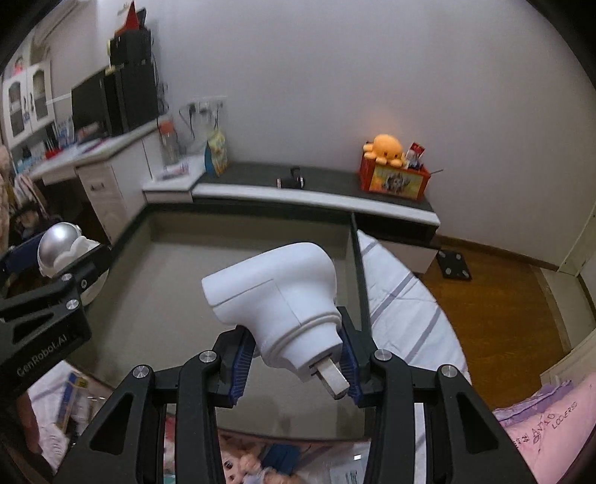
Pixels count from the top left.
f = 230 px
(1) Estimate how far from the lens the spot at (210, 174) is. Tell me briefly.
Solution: Somewhere near 1.091 metres.
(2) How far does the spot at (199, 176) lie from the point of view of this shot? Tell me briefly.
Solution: About 1.037 metres from the camera.
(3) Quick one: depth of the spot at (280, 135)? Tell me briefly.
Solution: 1.123 metres or so.
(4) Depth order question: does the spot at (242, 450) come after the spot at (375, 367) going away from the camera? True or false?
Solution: true
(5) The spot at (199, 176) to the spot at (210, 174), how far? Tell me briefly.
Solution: Roughly 0.071 metres in a straight line.
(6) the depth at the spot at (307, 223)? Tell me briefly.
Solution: Depth: 0.275 metres.
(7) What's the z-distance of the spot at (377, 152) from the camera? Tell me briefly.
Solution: Around 0.942 metres.
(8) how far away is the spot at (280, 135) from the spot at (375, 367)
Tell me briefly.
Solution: Roughly 1.219 metres.
